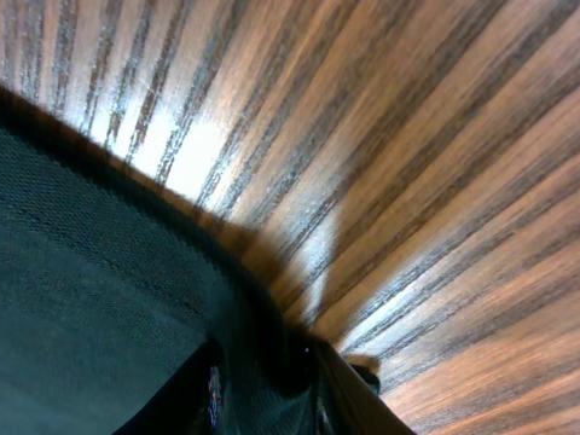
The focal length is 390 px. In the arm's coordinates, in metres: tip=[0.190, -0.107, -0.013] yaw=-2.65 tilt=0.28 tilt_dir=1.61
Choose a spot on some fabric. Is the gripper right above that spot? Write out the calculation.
Fabric: pixel (62, 289)
Spot straight below the gripper: (266, 360)
Gap right in the picture ~ -0.049 m
Gap up in the picture ~ 0.015 m
Picture right, in the arm's axes = (cos(yaw), sin(yaw)) = (cos(-2.65), sin(-2.65)) = (-0.882, -0.472)
Picture up, in the arm's axes = (-sin(yaw), cos(yaw)) = (0.472, -0.882)
Move = gap right * picture right + gap up * picture up = -0.049 * (-0.882, -0.472) + 0.015 * (0.472, -0.882) = (0.050, 0.010) m
Target = tip + move = (0.190, -0.107) + (0.050, 0.010) = (0.240, -0.097) m
Distance to move = sqrt(0.050**2 + 0.010**2) = 0.051 m
Lined up (within 0.02 m)? 0.051 >= 0.02, so no
